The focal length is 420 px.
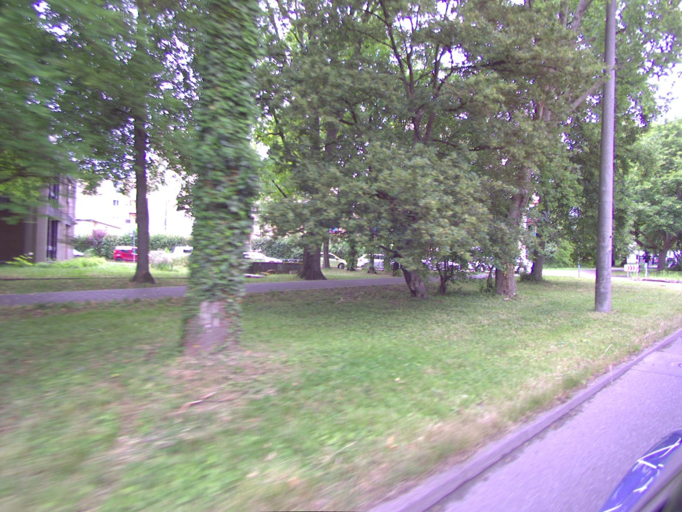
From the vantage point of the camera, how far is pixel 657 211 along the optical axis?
34.4 metres

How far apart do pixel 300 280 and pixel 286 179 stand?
379 inches

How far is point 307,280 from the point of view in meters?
17.7

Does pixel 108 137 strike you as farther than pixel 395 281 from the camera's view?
No

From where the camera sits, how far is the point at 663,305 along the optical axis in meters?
12.3

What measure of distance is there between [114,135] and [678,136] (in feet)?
138

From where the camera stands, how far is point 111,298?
10389 millimetres

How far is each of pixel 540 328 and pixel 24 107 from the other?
8.60 m

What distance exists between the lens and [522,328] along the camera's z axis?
844 cm

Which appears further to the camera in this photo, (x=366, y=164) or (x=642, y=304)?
(x=642, y=304)

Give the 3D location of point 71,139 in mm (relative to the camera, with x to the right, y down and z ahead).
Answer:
(-2915, -1214, 4371)

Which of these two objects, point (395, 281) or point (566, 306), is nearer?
point (566, 306)

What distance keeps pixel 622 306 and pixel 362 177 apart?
304 inches

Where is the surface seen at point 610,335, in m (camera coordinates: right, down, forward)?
(4.60, 1.31, 7.60)

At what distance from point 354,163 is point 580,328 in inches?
210

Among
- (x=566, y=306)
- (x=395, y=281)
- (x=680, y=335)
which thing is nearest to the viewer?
(x=680, y=335)

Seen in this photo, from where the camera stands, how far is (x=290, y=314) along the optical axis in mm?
9662

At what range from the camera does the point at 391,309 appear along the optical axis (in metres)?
10.5

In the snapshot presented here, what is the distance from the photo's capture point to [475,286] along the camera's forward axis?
752 inches

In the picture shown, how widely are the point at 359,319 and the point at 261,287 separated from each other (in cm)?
628

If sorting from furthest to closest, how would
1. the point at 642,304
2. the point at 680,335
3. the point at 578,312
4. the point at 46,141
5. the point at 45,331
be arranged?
the point at 642,304
the point at 578,312
the point at 680,335
the point at 45,331
the point at 46,141

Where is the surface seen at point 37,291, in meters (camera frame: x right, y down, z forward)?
(-8.91, 1.00, 11.86)

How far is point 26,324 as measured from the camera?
734cm
